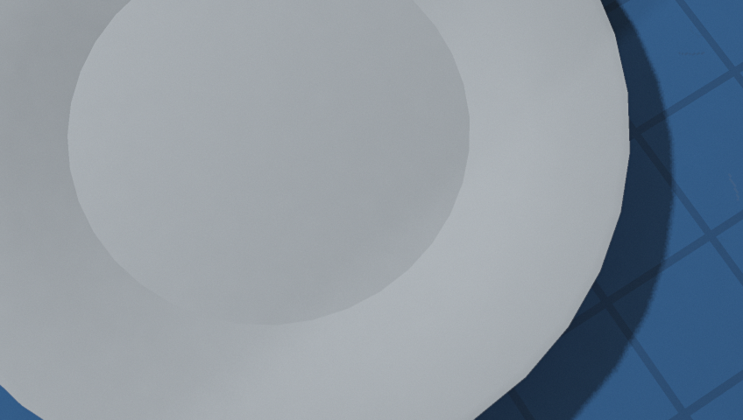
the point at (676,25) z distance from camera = 38 cm
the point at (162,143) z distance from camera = 36 cm
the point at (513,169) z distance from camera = 35 cm
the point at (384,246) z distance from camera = 35 cm
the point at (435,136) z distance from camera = 36 cm
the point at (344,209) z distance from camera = 36 cm
